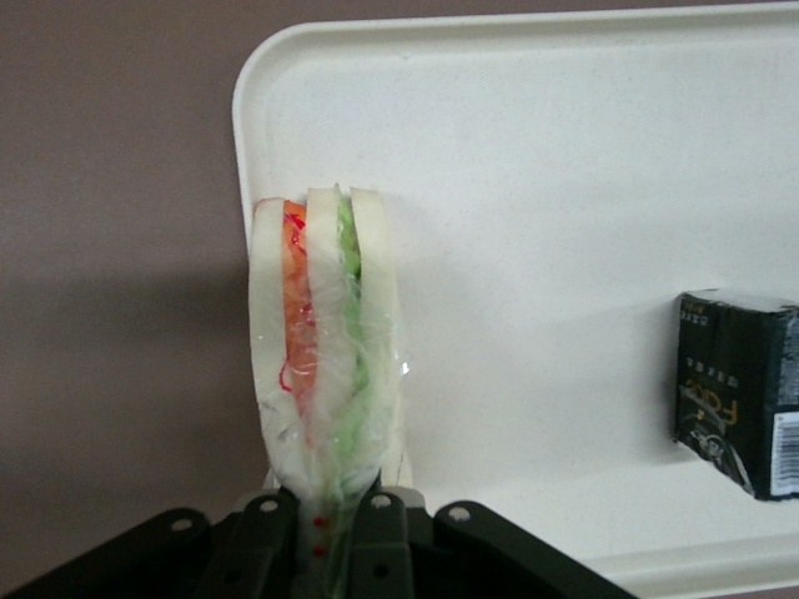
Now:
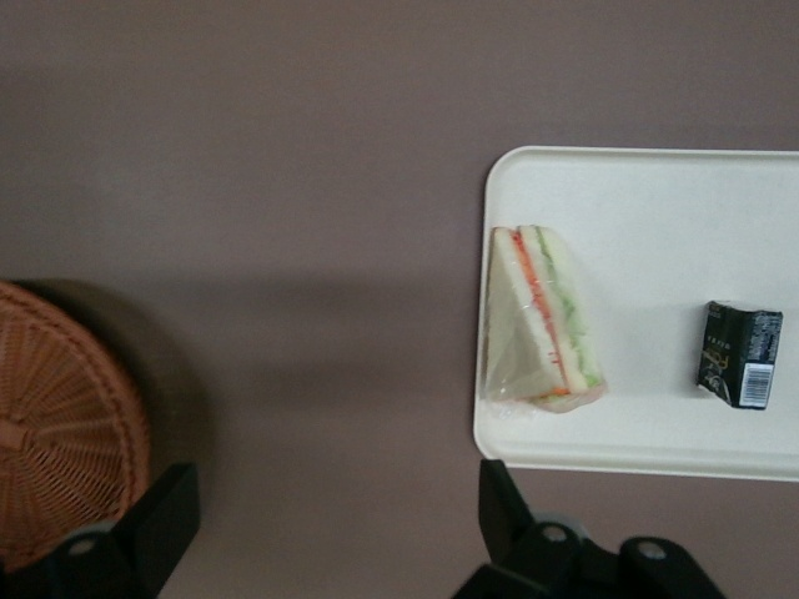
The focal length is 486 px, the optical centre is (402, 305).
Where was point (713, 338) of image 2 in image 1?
[699, 364]
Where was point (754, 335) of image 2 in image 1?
[786, 357]
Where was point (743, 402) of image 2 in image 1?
[777, 489]
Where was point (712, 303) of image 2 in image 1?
[685, 298]
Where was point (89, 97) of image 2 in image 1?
out of view
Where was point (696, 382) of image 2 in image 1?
[672, 438]
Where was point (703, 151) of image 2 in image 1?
[641, 14]
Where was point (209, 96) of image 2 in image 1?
out of view
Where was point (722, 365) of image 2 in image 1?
[725, 416]
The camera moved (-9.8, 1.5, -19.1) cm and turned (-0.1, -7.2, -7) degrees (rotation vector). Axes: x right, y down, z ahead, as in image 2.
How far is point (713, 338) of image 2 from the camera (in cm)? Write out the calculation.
Same point in image 1: (699, 364)
Lens distortion: small
Corrected for the turn = (699, 364) rotated by (0.1, 7.2, 7) degrees = (779, 411)
Shift in y = 411 - 338 = 73 px
Pixels from centre = 411 - 305 = 106 px
Depth = (focal length * move down - pixels from centre * move ahead) / shift = (486 * 1.5 - 106 * (-19.1)) / 73 = (729 - (-2024.6)) / 73 = 2753.6 / 73 = 37.7 cm
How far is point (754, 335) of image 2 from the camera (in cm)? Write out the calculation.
Same point in image 1: (786, 357)
Lens distortion: small
Corrected for the turn = (786, 357) rotated by (0.1, 7.2, 7) degrees = (886, 418)
Shift in x = 886 - 754 = 132 px
Pixels from centre = 886 - 402 = 484 px
Depth = (focal length * move right - pixels from centre * move ahead) / shift = (486 * (-9.8) - 484 * (-19.1)) / 132 = (-4762.8 - (-9244.4)) / 132 = 4481.6 / 132 = 34.0 cm
